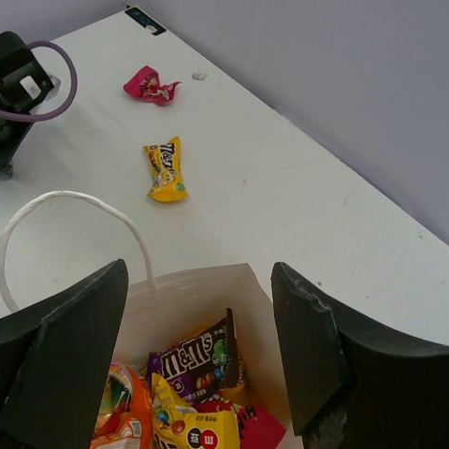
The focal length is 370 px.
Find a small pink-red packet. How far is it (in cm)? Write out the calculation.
Position in the image: (144, 86)
Edges: (132, 77), (173, 98)
Apparent size = sqrt((173 - 132)^2 + (98 - 77)^2) = 46 px
Physical size ≈ 9.0 cm
Distance = focal length * physical size / apparent size = 370 * 9.0 / 46 = 72.4 cm
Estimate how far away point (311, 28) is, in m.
0.569
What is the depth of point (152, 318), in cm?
28.9
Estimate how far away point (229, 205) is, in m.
0.594
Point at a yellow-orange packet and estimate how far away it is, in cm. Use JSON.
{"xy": [167, 189], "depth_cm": 56.3}
